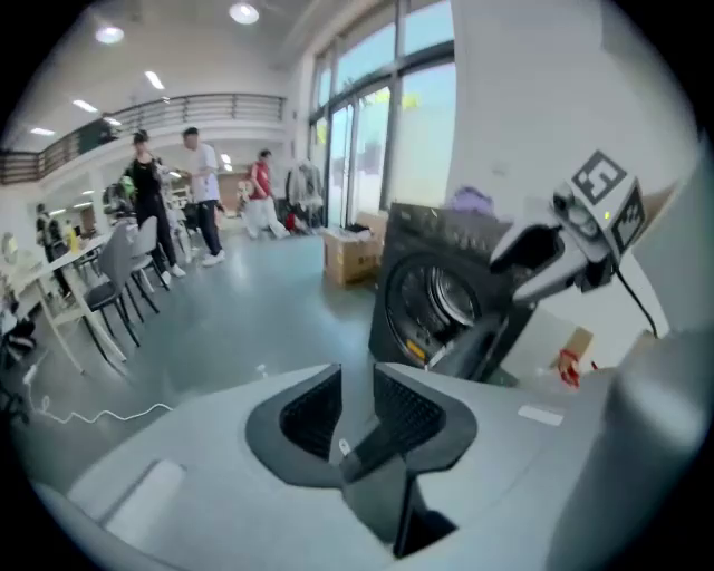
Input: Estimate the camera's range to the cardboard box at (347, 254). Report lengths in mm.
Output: 1522 mm
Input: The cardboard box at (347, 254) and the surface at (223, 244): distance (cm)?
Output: 259 cm
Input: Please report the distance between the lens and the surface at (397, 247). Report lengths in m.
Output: 0.68 m
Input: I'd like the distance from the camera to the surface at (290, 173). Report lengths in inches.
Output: 114 in
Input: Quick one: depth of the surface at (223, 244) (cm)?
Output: 255 cm
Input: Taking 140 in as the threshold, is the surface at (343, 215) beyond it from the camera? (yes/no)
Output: no
